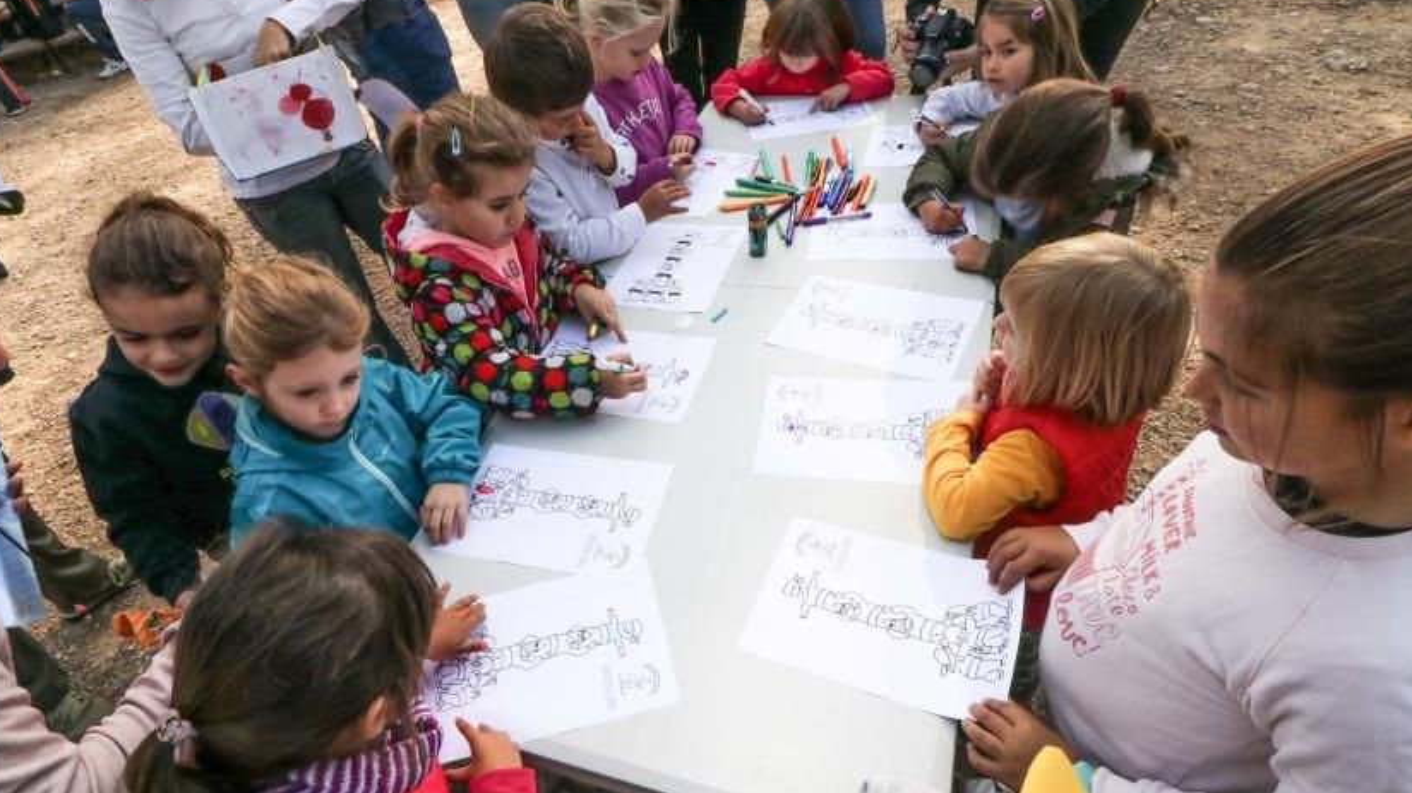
[request] longest dimension the coloring sheet at pixel x=885, y=619
[mm]
[reply] 299 millimetres
[request] Determine whether the coloring sheet at pixel x=885, y=619 or the child with dark hair at pixel x=156, y=393 is closer to the camera.
[reply] the coloring sheet
[request] Camera-wise, the child leaning on table at pixel x=1058, y=401 or the striped scarf at pixel x=357, y=778, which is closer?
[reply] the striped scarf
